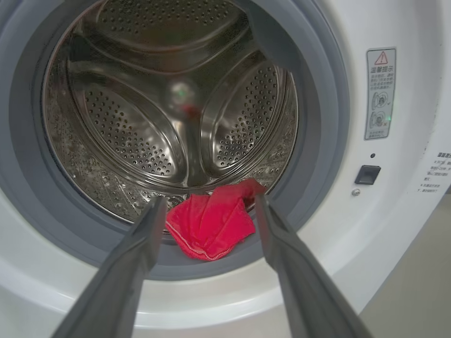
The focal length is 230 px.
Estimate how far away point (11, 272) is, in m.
0.251
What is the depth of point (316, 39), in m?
0.170
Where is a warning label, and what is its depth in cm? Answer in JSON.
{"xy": [380, 57], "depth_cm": 18.3}
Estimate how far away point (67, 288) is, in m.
0.278
